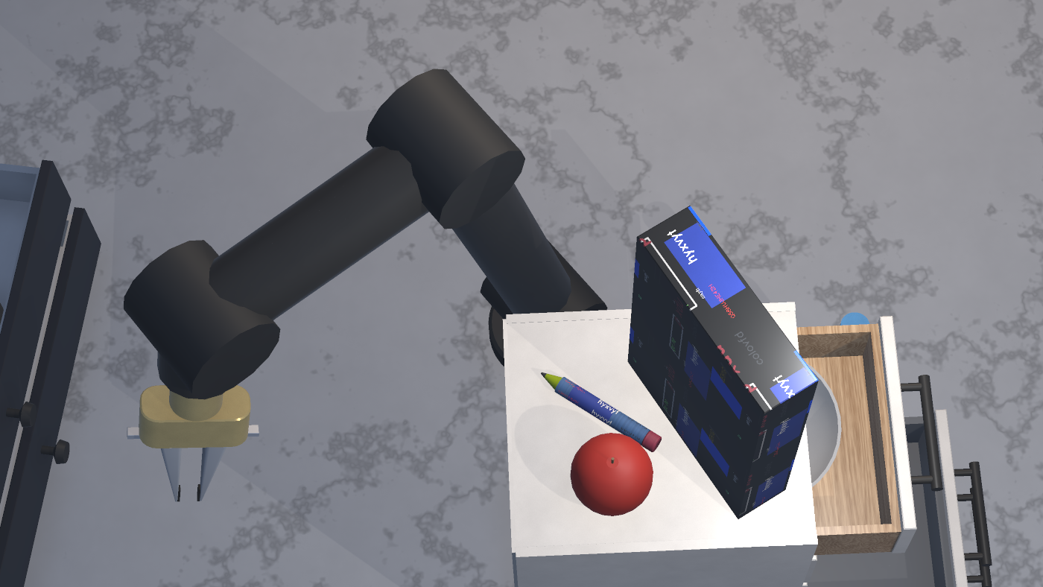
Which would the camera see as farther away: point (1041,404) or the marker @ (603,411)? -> point (1041,404)
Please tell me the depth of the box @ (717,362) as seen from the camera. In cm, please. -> 178
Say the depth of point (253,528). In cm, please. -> 249
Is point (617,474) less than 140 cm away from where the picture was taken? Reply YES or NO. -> NO
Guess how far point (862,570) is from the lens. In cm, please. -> 235
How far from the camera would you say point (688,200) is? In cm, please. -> 264
